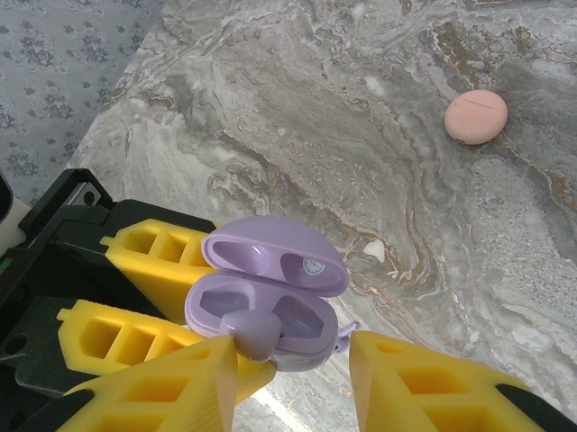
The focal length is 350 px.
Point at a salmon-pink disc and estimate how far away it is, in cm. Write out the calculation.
Position in the image: (475, 116)
Endpoints: (476, 90), (476, 144)
Span in pixels = 144 − 90 = 54 px
True span ≈ 4.8 cm
Depth = focal length × true span ÷ span in pixels = 350 × 4.8 ÷ 54 = 31.1 cm
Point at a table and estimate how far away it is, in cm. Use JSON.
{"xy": [379, 108], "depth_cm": 36.6}
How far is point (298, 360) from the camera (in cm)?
10.7
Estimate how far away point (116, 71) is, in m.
0.631
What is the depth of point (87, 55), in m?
0.585
